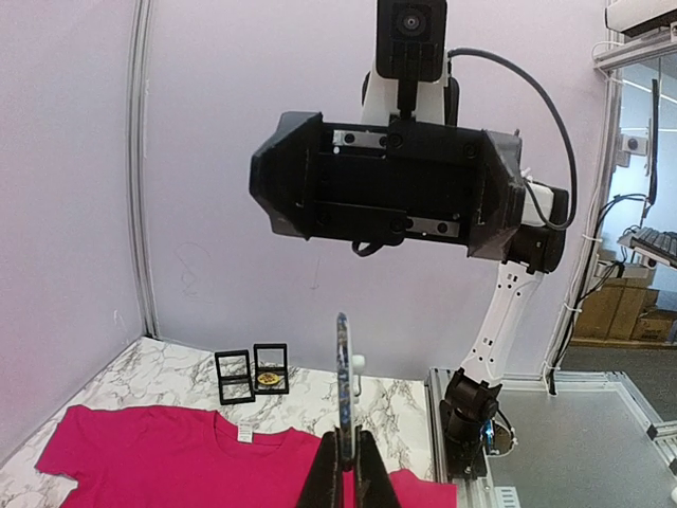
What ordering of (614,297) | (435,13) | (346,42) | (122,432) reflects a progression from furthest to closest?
(614,297), (346,42), (122,432), (435,13)

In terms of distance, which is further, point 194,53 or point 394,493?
point 194,53

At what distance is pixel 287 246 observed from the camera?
0.747m

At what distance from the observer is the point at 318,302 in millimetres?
778

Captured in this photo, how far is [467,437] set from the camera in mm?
532

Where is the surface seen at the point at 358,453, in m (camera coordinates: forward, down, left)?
(0.078, 0.046, -0.003)

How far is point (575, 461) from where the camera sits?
49.2 cm

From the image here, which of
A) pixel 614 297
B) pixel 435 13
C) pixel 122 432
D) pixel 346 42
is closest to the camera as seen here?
pixel 435 13

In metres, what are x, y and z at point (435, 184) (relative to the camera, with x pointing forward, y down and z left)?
(0.185, -0.041, -0.048)

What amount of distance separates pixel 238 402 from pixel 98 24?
83.0 centimetres

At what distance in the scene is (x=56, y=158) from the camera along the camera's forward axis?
49.9 cm

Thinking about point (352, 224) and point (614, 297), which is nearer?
point (352, 224)

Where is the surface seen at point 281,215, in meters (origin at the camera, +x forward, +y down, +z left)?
(0.145, -0.019, 0.026)

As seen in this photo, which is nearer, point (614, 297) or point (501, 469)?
point (501, 469)

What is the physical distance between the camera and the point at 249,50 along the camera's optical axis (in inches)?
24.64

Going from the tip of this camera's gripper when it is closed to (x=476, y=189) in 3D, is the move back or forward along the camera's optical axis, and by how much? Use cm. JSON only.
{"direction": "forward", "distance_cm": 7.9}

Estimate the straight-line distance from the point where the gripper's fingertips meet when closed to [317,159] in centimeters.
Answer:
14.0

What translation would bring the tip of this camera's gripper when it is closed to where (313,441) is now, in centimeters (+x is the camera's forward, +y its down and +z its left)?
(45.4, 25.0, 5.4)

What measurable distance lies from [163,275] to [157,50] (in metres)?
0.550

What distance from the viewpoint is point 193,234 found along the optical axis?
2.531 ft

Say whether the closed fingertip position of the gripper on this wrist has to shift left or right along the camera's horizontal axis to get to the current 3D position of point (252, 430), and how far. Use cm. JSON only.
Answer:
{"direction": "left", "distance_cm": 16.5}

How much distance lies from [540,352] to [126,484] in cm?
86.4

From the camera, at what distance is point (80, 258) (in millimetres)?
602

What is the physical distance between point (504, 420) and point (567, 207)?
43.4cm

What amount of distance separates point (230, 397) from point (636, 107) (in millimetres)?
1019

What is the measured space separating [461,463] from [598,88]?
0.758 meters

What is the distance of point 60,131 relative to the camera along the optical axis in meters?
0.495
